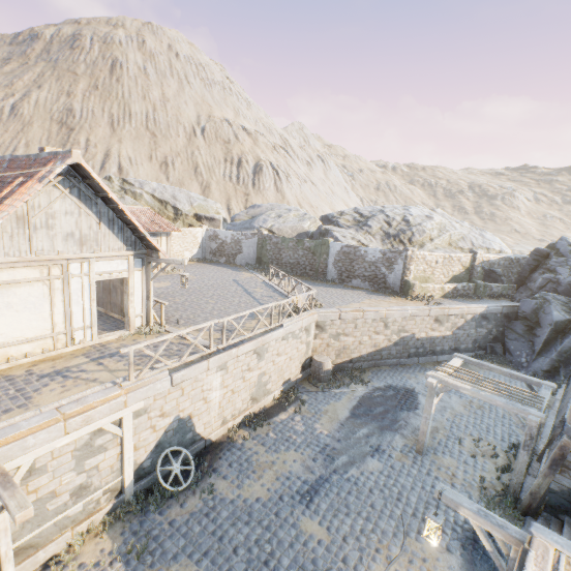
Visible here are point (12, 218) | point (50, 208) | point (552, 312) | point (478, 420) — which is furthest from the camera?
point (552, 312)

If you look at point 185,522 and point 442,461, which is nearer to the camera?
point 185,522

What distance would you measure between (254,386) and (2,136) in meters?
60.5

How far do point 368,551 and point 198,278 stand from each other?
17.9 meters

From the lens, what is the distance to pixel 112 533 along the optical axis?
8.09 meters

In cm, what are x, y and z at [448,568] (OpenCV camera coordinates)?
(395, 689, 826)

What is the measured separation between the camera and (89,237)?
33.3 feet

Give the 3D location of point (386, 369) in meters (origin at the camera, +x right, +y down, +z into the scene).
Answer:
(5.63, 4.74, 18.92)

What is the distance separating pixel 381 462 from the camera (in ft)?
38.0

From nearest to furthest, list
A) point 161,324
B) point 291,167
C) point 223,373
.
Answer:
point 223,373
point 161,324
point 291,167

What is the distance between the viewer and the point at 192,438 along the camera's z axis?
10.9 m

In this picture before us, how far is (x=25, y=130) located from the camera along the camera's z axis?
49.5 metres

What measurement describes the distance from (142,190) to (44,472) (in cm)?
2917

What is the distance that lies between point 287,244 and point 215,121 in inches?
1992

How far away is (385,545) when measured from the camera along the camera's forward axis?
864 cm

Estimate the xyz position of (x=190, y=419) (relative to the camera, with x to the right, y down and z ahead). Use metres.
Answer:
(-3.09, 4.35, 10.61)

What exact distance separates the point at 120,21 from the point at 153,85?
90.1 ft

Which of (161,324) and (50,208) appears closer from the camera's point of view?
(50,208)

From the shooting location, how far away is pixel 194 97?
71120mm

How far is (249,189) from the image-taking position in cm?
5515

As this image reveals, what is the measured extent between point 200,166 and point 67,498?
55.2 m

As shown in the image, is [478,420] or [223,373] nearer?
[223,373]

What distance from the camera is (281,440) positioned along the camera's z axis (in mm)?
12187
